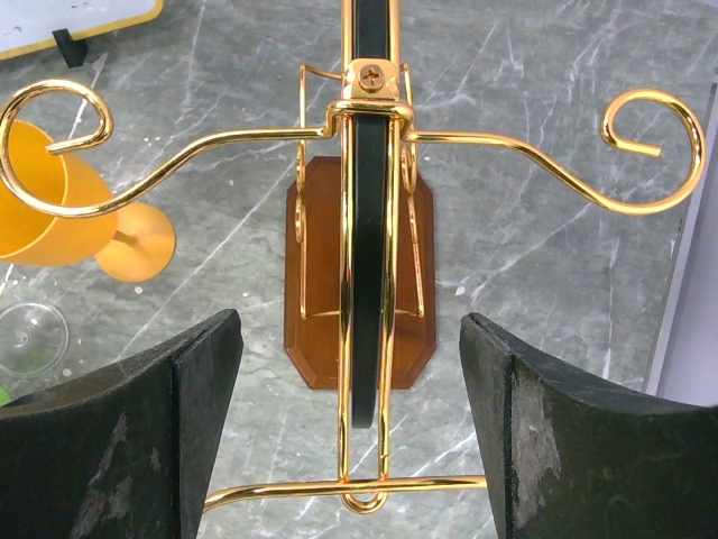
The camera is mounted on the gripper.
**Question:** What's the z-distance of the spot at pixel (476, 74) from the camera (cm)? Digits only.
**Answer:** 45.0

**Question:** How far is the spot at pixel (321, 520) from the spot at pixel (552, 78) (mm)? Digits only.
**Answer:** 485

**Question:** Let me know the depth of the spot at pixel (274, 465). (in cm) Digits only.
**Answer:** 39.2

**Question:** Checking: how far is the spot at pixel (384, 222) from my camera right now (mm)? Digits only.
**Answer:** 137

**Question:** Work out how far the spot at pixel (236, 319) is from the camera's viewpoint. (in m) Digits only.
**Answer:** 0.147

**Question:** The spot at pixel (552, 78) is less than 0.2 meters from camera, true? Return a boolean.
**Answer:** False

